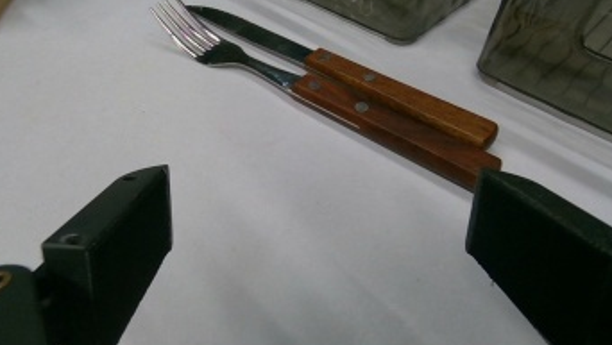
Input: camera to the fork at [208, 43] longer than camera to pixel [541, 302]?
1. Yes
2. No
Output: 1
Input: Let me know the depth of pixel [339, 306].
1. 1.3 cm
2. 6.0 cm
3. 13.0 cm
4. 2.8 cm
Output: 3
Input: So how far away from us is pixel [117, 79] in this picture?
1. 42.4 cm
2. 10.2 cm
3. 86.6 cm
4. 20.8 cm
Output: 4
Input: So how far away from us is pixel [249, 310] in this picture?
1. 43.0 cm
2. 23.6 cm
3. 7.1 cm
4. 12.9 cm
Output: 4
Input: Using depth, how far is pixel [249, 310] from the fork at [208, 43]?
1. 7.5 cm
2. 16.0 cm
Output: 2
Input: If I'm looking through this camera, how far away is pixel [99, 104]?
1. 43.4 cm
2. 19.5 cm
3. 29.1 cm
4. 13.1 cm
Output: 2
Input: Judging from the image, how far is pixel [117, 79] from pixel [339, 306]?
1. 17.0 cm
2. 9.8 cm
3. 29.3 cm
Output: 1
